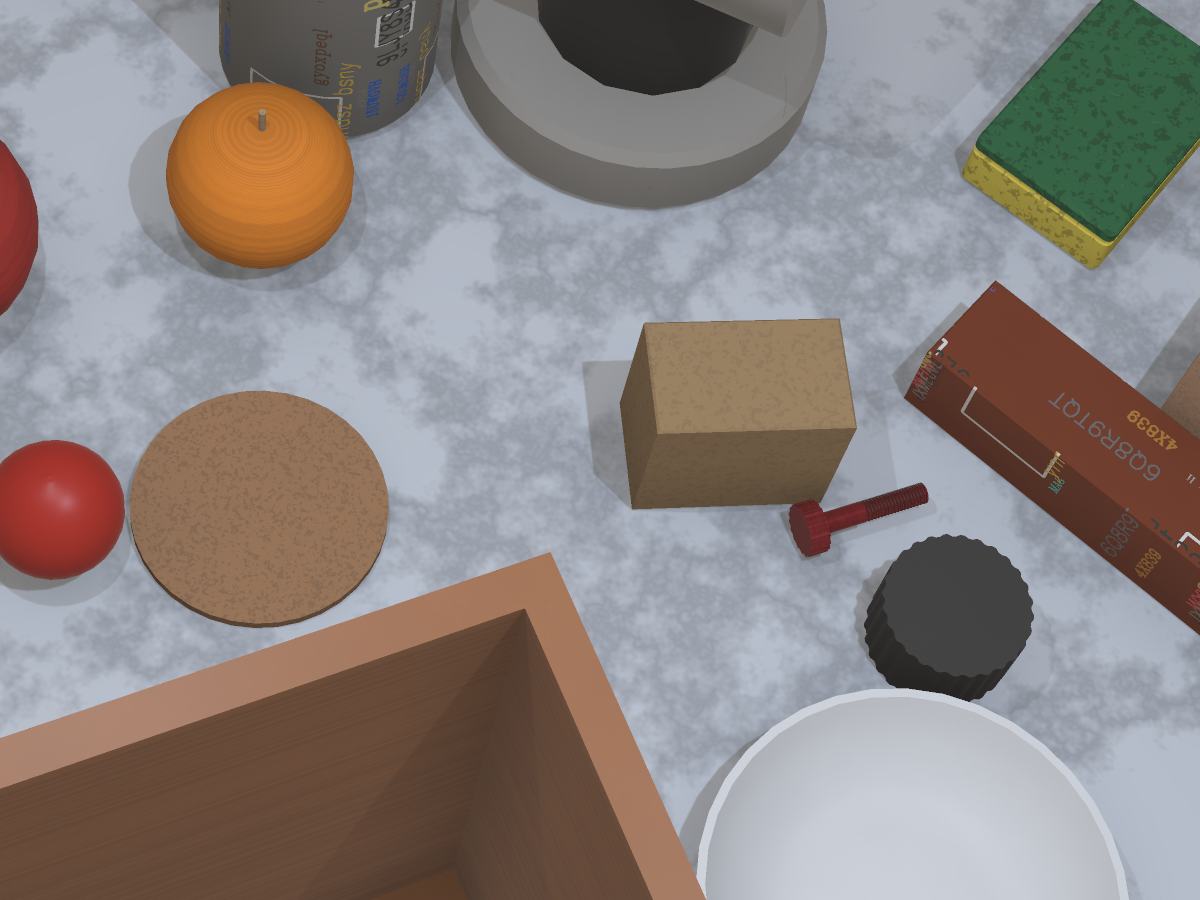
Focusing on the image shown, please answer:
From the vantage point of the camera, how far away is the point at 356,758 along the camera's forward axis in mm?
706

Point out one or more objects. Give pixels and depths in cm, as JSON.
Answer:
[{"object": "cap", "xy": [949, 618], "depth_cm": 88.3}, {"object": "coaster", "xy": [259, 509], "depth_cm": 89.4}]

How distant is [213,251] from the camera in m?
0.912

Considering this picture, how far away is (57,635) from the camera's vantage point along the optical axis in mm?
868

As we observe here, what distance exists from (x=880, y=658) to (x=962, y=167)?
0.213 metres

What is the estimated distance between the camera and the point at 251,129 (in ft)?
2.934

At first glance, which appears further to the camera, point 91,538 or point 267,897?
point 91,538

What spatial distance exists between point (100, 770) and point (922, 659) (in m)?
0.333

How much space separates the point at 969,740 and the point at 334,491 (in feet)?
0.763

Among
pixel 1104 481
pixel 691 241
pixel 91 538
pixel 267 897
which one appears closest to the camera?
pixel 267 897

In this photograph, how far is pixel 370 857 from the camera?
79.6 cm

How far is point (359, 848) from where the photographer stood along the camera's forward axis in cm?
78.3

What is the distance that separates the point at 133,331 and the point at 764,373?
225mm

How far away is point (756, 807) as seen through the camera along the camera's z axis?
33.79 inches

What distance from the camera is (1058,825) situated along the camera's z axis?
0.868 metres

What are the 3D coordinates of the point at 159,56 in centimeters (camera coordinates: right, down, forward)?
(-16.5, -14.7, 97.5)

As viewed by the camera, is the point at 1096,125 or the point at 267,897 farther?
the point at 1096,125

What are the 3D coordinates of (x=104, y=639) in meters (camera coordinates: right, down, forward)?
(-0.165, 0.063, 0.869)
